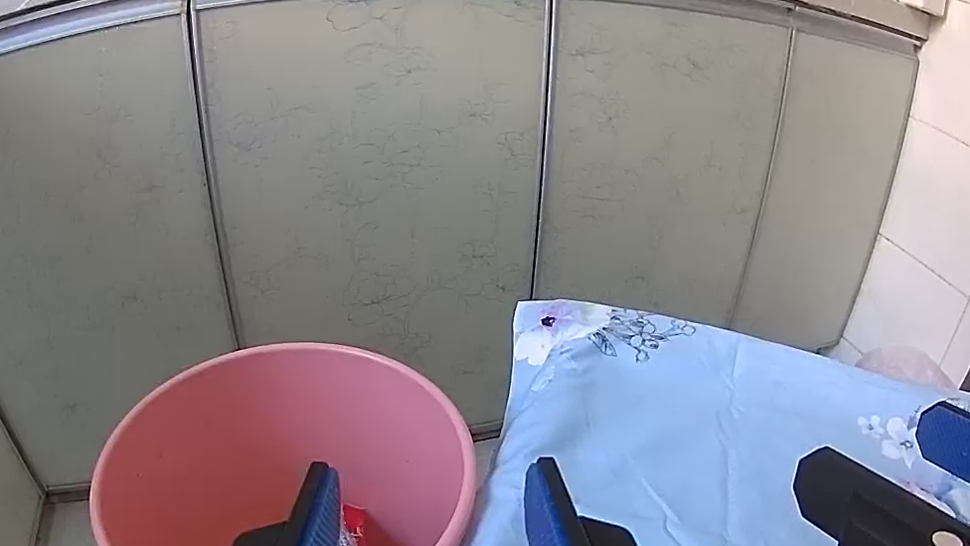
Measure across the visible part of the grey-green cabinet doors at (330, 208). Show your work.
Real span ≈ 38.7 cm
Opposite edges: (219, 208), (536, 208)
Span in pixels = 536 − 219 = 317 px
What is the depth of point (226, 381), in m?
0.407
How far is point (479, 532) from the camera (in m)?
0.298
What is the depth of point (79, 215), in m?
0.606
